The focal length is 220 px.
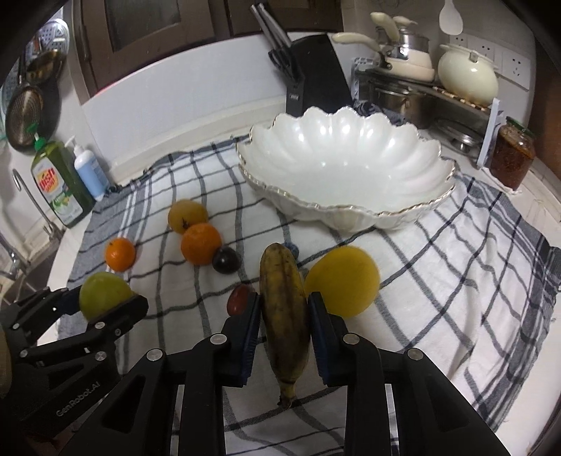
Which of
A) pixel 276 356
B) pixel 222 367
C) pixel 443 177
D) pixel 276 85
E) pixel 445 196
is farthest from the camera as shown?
pixel 276 85

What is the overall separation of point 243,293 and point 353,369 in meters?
0.137

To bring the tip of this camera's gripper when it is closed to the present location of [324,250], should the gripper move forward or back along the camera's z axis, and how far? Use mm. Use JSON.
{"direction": "forward", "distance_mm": 92}

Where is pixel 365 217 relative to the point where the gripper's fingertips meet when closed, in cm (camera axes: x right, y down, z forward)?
(6.3, -5.6, 3.3)

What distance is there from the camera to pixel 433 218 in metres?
0.231

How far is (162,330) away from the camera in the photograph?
0.589 ft

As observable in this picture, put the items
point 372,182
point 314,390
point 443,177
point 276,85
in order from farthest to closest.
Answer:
1. point 276,85
2. point 372,182
3. point 443,177
4. point 314,390

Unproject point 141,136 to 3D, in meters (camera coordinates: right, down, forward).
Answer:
(-0.357, -0.262, 0.410)

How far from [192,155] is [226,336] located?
44.2cm

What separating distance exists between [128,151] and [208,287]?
47.4cm

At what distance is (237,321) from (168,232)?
23.5 cm

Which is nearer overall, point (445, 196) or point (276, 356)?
point (276, 356)

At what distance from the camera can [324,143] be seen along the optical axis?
1.122ft

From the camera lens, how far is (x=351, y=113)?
0.325 m

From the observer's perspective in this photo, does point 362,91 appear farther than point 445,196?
Yes

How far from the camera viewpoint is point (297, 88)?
1.330ft

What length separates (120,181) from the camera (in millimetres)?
434

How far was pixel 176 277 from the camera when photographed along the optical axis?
0.723 feet

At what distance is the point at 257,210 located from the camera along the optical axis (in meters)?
0.275

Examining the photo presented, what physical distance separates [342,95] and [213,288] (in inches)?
19.93

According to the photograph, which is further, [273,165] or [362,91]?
[362,91]

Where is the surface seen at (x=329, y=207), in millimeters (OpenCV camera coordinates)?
(36, -27, 165)

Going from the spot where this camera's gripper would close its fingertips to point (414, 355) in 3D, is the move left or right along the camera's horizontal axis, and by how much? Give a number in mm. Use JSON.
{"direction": "right", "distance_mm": 46}

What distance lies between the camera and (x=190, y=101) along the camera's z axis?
1.345 feet

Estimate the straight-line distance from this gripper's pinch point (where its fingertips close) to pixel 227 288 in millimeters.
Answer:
95

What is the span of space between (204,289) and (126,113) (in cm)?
48.6

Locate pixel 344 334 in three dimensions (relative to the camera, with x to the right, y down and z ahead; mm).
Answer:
(25, 38, 81)
